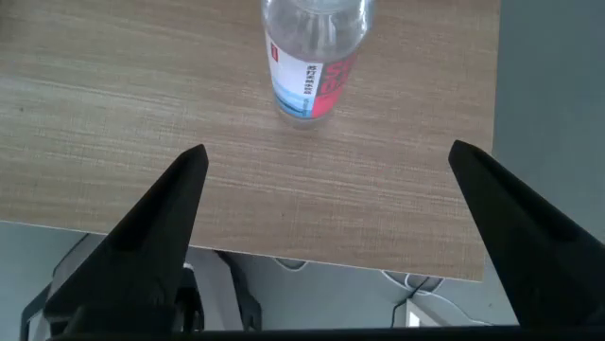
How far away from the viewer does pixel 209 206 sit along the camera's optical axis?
1.021 ft

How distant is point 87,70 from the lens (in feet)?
1.039

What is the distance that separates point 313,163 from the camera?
1.083 feet

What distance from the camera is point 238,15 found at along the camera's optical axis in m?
0.343

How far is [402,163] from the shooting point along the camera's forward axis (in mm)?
340

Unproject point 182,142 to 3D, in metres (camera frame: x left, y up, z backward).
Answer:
(0.121, 0.027, -0.316)

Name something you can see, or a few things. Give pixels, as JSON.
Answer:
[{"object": "water bottle", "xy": [311, 57]}]

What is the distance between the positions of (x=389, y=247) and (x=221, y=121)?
22.0cm

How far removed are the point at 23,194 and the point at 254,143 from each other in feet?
0.736

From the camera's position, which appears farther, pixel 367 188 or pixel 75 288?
pixel 367 188

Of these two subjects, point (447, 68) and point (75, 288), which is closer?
point (75, 288)

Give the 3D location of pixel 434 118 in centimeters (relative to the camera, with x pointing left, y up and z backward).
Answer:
(-14.8, 5.6, -34.6)

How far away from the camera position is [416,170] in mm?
341

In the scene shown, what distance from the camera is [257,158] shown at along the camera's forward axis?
323mm

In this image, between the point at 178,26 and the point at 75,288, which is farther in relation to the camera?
the point at 178,26

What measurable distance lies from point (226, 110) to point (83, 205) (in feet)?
0.543

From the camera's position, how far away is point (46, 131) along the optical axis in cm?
30.3

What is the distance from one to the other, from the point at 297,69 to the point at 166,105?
0.194 m
